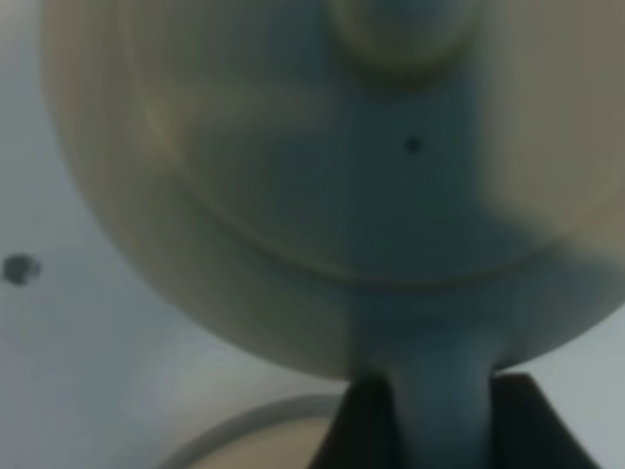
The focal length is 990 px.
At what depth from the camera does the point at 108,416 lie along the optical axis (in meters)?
0.26

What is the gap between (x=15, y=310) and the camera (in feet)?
0.75

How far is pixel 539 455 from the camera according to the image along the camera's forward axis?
3.71 inches

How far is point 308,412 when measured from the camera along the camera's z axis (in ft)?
0.96

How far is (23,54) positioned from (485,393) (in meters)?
0.13

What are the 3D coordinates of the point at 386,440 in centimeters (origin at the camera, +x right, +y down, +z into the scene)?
(0.7, 2.1, 10.0)

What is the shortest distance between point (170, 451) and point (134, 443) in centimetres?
1.1

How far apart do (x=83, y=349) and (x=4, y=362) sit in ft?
0.06

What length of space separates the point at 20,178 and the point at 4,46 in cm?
3.0

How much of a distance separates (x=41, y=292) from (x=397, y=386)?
0.455 ft

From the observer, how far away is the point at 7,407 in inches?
9.63

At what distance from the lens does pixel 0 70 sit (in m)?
0.20

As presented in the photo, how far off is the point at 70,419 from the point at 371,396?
16.1 centimetres

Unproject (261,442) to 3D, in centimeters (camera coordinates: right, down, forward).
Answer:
(-1.4, 5.8, 28.7)

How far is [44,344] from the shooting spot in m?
0.24

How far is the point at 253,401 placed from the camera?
0.919 feet

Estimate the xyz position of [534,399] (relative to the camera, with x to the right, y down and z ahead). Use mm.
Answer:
(24, 18, 107)

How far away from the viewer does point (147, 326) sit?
0.817 ft
